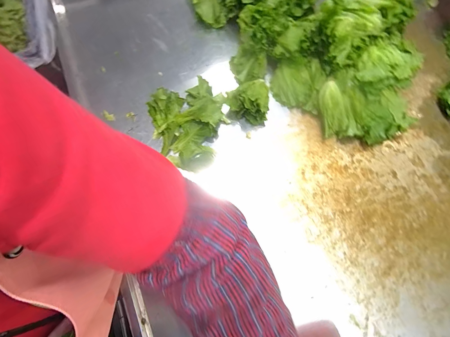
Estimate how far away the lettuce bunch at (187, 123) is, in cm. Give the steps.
Opposite edges: (198, 76), (198, 170)
True span ≈ 20.5 cm
Span in pixels = 170 - 76 = 94 px
Focal length ≈ 240 px
Distance from the camera = focal length * true span / span in pixels = 240 * 20.5 / 94 = 52.3 cm
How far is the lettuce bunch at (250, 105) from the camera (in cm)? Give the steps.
Opposite edges: (255, 79), (255, 126)
True span ≈ 10.3 cm
Span in pixels = 126 - 79 = 47 px
Distance from the camera = focal length * true span / span in pixels = 240 * 10.3 / 47 = 52.6 cm
